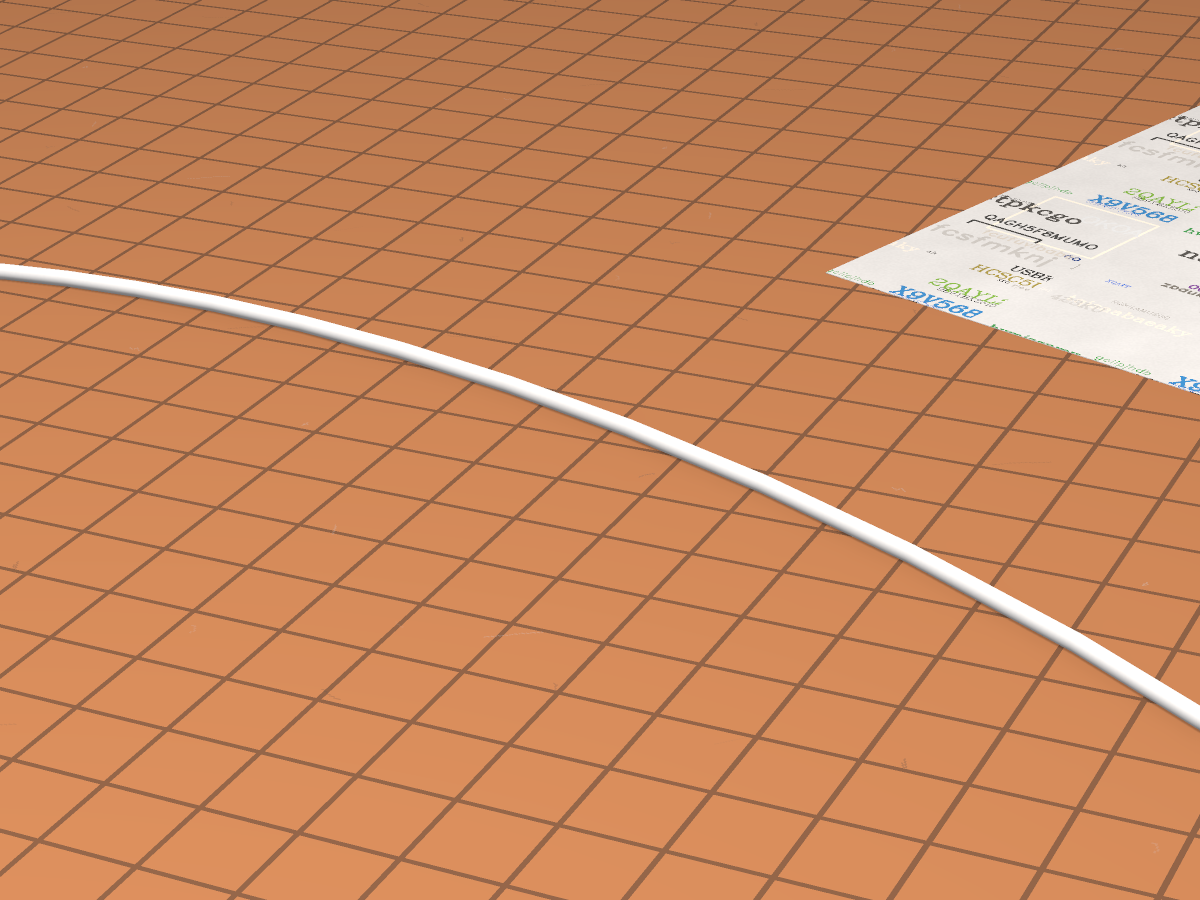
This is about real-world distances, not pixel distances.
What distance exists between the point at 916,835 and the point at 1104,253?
292 millimetres

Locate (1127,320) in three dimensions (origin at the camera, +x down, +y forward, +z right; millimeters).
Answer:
(-33, 761, 136)

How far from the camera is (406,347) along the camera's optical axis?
74.8 cm

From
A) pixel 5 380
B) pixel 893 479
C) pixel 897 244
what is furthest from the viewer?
pixel 897 244

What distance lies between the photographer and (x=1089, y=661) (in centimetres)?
60.3

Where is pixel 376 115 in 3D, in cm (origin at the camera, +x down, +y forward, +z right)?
(-10.4, 92.0, -7.0)

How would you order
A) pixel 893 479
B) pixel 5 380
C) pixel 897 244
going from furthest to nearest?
pixel 897 244 > pixel 5 380 > pixel 893 479

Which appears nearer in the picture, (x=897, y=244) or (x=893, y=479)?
(x=893, y=479)

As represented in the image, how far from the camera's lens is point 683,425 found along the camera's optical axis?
2.335 feet

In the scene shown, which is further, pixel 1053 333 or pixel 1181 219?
pixel 1181 219

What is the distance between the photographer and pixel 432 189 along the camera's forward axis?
860 millimetres

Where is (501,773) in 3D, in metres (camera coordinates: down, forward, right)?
(0.063, 0.573, -0.019)

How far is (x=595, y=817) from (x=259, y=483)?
0.165 m

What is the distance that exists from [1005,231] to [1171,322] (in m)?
0.074

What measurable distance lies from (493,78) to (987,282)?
0.742 ft

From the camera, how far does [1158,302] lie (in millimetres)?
771

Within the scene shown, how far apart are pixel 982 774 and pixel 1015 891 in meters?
0.039

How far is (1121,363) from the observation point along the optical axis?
737 millimetres

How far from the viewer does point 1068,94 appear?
920mm

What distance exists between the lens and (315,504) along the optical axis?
0.679 m

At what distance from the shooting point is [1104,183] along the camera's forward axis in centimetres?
84.9

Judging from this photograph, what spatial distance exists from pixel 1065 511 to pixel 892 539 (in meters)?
0.045
